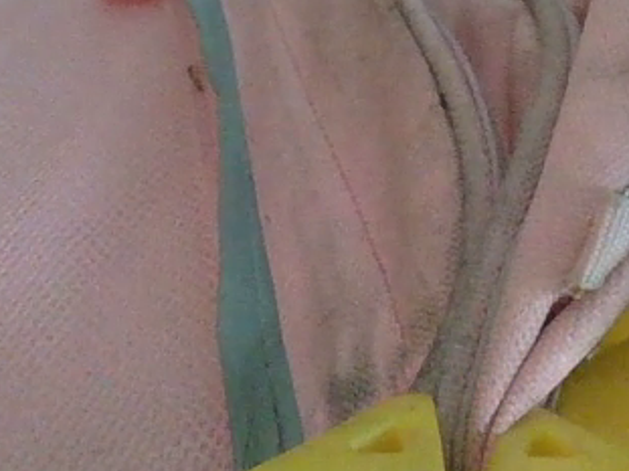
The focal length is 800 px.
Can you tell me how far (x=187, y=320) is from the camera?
0.506ft

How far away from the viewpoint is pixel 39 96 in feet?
0.648

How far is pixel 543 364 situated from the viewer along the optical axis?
0.084 m

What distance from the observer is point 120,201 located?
0.174m

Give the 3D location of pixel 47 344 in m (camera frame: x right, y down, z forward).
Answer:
(-0.048, 0.019, 0.156)

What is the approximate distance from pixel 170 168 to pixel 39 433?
0.193 feet

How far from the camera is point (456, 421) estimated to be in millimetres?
86

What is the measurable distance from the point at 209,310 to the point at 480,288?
73 mm

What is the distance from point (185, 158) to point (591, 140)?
0.105m

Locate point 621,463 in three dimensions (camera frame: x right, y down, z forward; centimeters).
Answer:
(2.9, 2.2, 7.4)

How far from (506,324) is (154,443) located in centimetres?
7.6

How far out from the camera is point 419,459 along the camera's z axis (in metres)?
0.078

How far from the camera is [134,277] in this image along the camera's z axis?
163 millimetres

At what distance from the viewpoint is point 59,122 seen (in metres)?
0.191

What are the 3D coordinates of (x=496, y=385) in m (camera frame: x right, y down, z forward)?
(0.019, 0.016, 0.083)

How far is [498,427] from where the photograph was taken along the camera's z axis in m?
0.082
